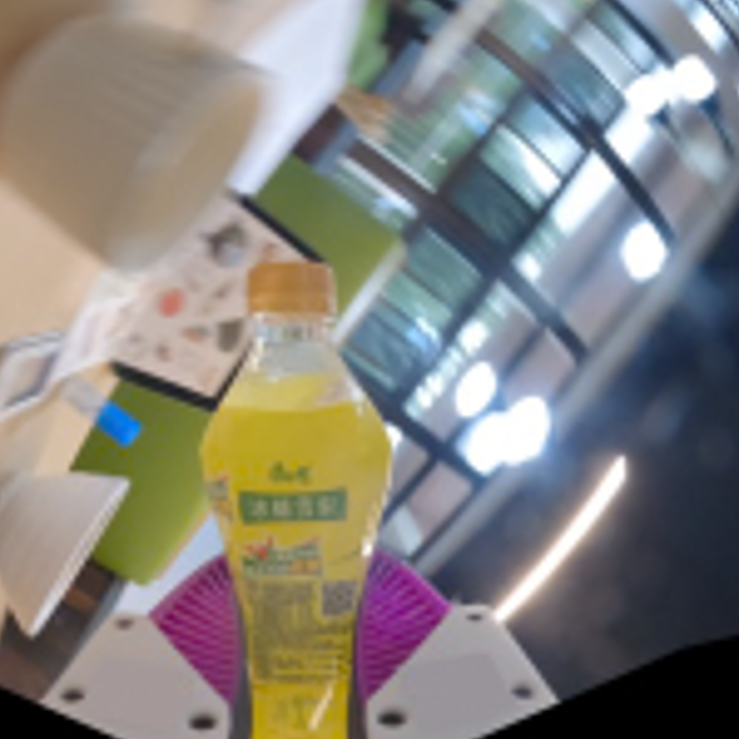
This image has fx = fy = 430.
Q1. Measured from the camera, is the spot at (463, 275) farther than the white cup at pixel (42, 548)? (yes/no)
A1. yes

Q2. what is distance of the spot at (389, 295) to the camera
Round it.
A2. 2.9 meters

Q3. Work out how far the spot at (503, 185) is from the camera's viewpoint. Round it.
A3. 2.8 meters

